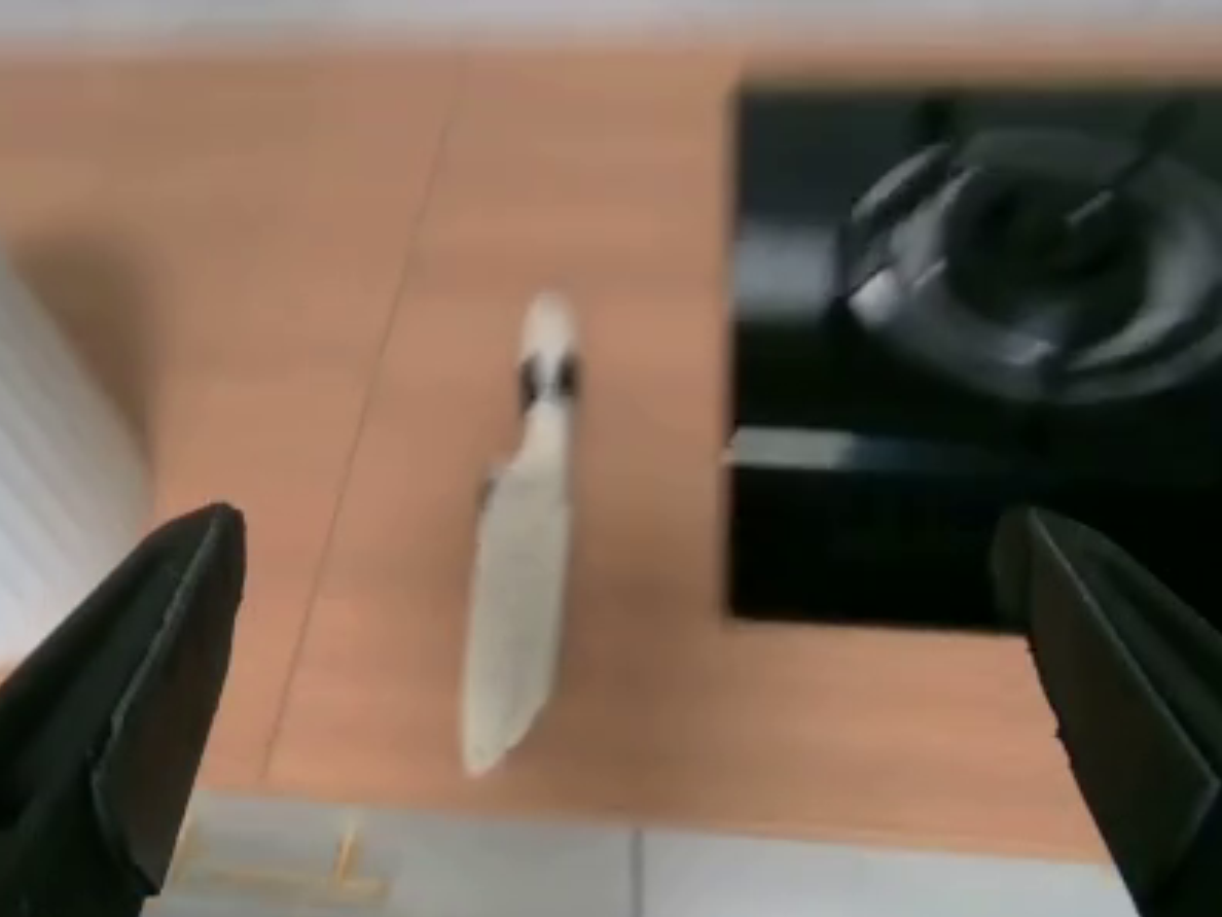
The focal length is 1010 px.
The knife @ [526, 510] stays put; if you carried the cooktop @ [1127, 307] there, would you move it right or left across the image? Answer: left
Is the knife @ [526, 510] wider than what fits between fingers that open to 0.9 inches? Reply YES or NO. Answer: YES
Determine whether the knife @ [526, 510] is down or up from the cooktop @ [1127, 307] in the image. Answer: down
